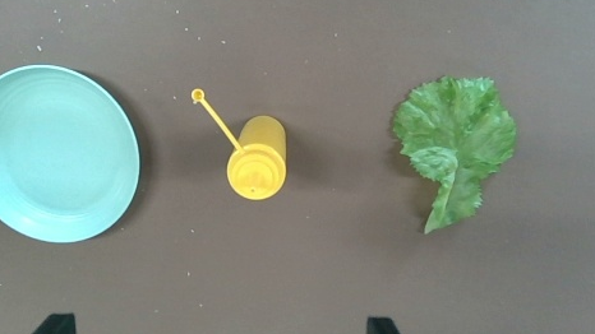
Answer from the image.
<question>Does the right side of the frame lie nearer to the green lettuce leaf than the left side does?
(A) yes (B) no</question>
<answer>(A)</answer>
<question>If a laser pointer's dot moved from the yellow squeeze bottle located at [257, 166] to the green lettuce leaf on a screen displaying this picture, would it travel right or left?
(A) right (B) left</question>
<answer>(A)</answer>
